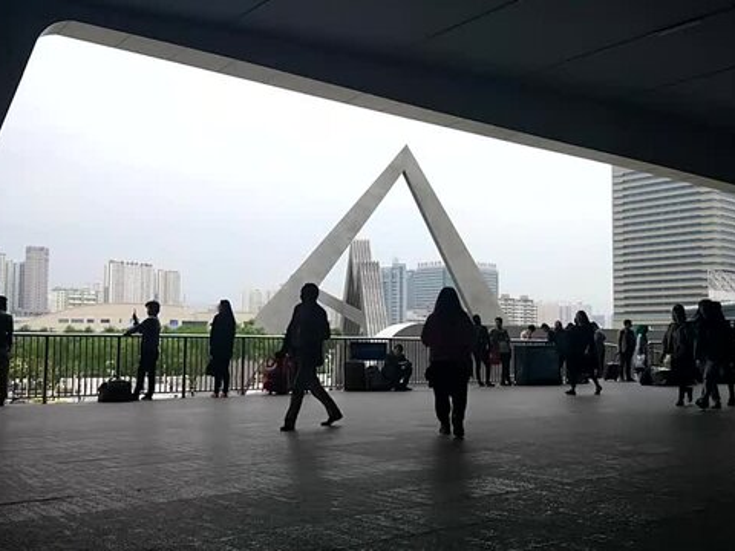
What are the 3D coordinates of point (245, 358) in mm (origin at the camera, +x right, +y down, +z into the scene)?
(-2589, 1779, 17703)

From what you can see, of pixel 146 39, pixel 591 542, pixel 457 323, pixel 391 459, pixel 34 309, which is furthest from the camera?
pixel 34 309

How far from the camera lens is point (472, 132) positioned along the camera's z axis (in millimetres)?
15072

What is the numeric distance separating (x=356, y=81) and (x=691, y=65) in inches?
206

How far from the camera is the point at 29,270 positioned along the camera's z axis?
1800 inches

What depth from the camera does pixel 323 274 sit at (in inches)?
1234

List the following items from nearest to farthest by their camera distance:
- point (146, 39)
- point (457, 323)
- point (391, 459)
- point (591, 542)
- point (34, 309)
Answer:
point (591, 542), point (391, 459), point (457, 323), point (146, 39), point (34, 309)

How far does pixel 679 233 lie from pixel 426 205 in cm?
2082

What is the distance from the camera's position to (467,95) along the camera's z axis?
44.8 feet

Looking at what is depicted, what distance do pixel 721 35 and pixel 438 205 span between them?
2205cm

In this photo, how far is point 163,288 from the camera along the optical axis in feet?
149

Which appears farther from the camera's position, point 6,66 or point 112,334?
point 112,334

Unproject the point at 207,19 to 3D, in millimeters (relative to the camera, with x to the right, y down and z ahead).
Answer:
(-2095, -3364, 10914)

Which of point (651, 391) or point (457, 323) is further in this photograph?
point (651, 391)

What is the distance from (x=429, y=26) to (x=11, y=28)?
17.1 ft

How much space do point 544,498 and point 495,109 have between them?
384 inches

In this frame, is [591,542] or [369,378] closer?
[591,542]

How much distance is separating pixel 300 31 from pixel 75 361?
7.74m

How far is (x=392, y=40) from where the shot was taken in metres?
11.8

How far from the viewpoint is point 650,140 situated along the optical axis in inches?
642

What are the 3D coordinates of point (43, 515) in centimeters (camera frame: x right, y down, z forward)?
(-186, 138, 481)

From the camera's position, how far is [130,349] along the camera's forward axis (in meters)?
16.2

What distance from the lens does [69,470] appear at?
650 centimetres
